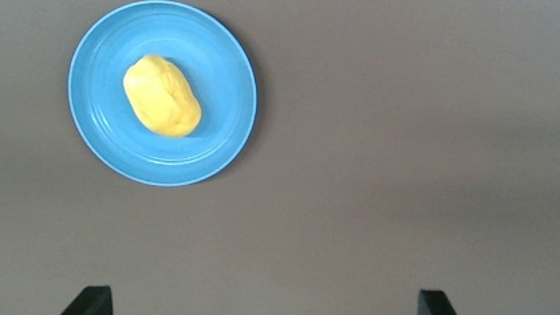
To put the potato at the image centre by turning the camera, should the camera turn left or right?
left

Does the right half of the photo contain more or less of the potato than the left half?
less

